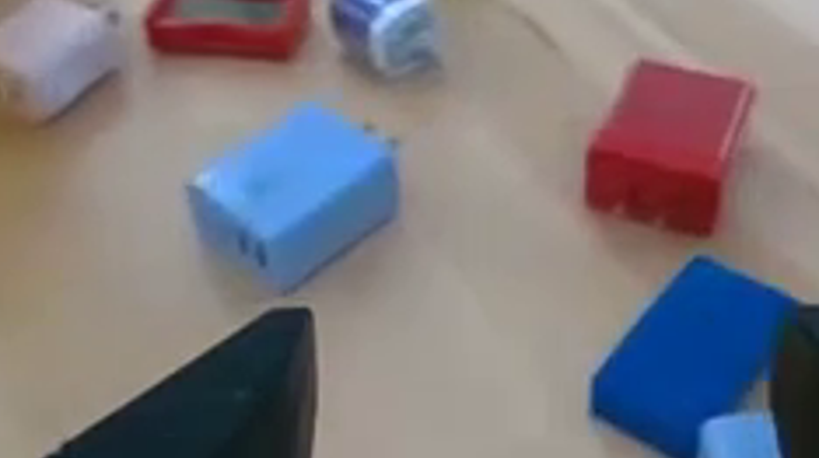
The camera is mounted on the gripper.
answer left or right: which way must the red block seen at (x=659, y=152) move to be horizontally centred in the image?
left
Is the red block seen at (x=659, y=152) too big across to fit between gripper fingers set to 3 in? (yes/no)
no
